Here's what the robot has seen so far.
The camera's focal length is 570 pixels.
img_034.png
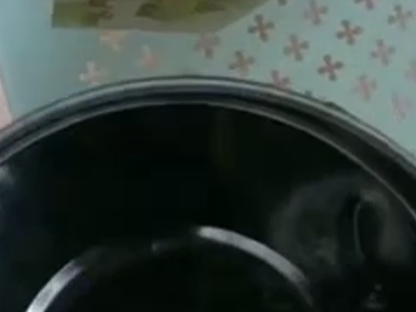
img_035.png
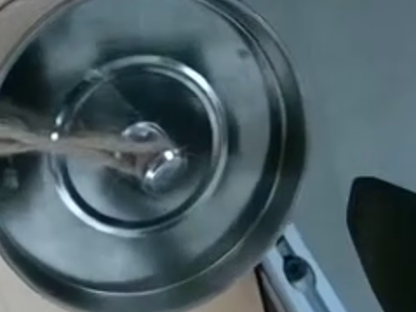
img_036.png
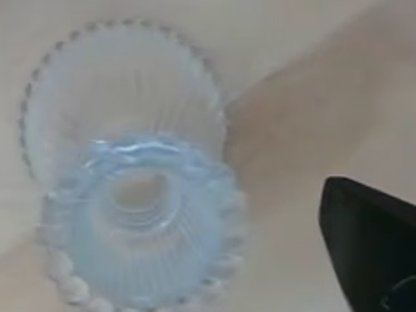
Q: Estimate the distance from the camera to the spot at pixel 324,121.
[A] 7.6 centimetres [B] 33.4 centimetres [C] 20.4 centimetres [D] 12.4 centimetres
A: [C]
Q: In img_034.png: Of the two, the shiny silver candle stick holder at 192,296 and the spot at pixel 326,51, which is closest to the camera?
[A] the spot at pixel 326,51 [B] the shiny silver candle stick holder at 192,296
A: [B]
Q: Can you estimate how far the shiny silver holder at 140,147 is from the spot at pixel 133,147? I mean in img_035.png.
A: 0.2 centimetres
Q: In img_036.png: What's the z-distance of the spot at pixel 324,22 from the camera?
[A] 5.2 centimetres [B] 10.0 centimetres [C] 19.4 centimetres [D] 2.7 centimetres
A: [C]
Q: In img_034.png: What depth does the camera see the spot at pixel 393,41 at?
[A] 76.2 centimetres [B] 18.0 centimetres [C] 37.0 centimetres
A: [B]
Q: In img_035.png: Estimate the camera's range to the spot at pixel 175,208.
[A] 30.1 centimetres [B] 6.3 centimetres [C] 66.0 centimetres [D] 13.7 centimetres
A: [D]
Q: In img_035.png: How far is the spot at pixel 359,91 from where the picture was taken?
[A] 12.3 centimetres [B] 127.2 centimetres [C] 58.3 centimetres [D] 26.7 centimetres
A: [B]
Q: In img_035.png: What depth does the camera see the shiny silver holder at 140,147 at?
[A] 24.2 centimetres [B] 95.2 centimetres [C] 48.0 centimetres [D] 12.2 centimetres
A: [D]
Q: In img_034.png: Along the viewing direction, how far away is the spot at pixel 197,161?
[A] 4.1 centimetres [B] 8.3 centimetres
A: [B]
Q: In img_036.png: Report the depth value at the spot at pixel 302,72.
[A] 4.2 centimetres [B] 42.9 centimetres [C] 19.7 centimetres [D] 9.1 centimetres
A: [C]
